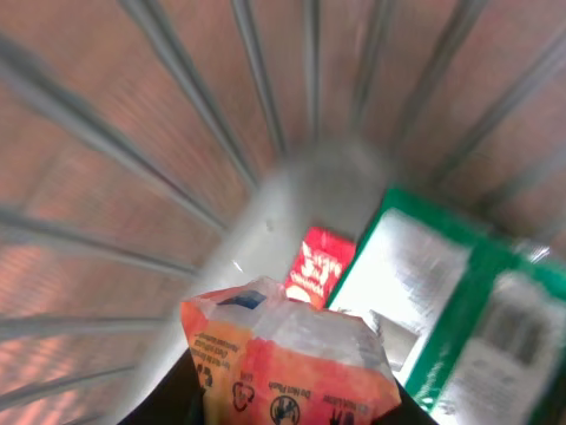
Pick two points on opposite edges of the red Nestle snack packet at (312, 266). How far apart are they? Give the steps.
Physical size ~ 3.1 cm
Edge pixels: (296, 258), (338, 279)
Size in the image = sqrt((338 - 296)**2 + (279 - 258)**2) = 47 px
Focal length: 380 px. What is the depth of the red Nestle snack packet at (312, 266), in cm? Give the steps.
Distance = focal length * physical size / size in the image = 380 * 3.1 / 47 = 25.1 cm
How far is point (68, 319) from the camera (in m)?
0.168
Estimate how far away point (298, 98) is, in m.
0.237
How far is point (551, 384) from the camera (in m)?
0.226
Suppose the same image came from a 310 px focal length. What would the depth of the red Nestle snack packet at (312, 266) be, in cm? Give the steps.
Distance = focal length * physical size / size in the image = 310 * 3.1 / 47 = 20.4 cm
